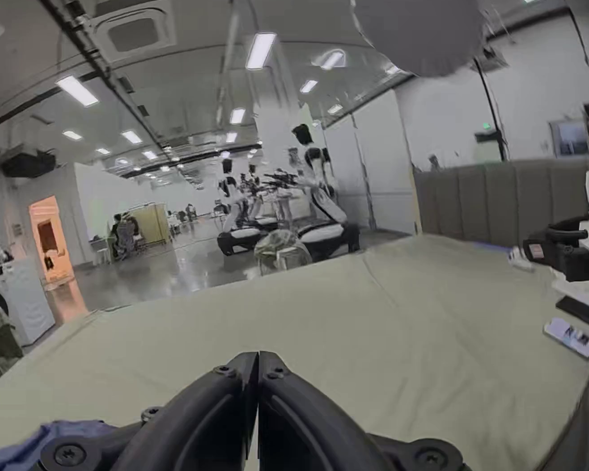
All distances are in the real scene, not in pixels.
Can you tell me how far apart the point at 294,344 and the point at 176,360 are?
30.0 centimetres

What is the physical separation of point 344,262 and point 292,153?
541.2 cm

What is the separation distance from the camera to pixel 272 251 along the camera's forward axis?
5.642 ft

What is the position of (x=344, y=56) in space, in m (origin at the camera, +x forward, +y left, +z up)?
(7.064, -1.864, 5.882)

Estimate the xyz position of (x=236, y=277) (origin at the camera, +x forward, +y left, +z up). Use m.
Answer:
(2.913, 0.676, -0.495)

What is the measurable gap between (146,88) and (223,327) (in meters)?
8.299

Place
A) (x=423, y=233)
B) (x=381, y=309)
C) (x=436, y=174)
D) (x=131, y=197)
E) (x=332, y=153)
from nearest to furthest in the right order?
(x=381, y=309), (x=436, y=174), (x=423, y=233), (x=332, y=153), (x=131, y=197)

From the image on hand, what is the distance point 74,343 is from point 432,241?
1612 millimetres

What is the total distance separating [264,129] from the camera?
6055 millimetres

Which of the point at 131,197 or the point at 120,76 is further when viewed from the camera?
the point at 131,197

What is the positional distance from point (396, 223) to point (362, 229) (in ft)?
2.826

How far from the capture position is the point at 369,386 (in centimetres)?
39.1

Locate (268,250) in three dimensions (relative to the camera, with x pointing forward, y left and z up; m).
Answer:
(1.735, 0.180, -0.100)

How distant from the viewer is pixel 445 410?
0.291 meters

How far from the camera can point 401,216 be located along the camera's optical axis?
10.260 feet

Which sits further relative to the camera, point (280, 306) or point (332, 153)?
point (332, 153)

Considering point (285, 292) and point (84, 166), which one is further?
point (84, 166)

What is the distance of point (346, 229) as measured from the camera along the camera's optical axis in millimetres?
2817

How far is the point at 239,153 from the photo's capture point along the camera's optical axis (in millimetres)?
8283

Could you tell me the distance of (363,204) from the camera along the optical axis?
394.7 cm

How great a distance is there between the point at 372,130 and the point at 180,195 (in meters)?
6.413

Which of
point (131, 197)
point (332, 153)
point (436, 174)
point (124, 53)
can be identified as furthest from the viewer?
point (131, 197)

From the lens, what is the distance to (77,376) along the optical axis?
43.8 centimetres
